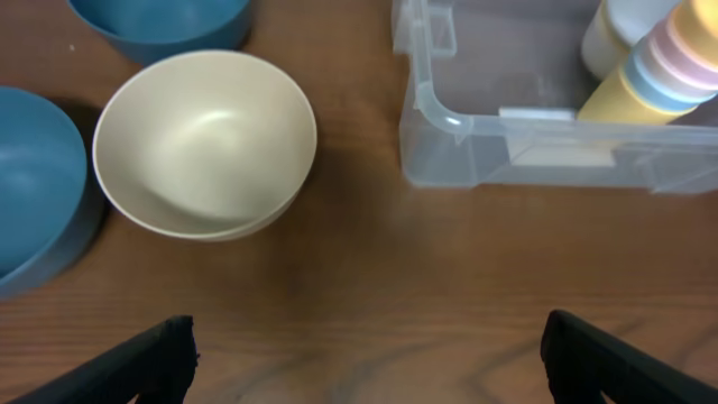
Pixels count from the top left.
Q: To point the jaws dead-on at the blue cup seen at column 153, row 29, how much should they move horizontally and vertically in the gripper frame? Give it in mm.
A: 228 left; 69 up
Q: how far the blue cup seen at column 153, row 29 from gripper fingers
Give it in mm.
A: 436
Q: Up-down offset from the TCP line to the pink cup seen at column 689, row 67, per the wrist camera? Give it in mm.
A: 44 up
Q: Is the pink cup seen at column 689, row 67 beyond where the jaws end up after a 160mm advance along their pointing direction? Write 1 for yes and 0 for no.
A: 1
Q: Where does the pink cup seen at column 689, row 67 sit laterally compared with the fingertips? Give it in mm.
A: 250 right
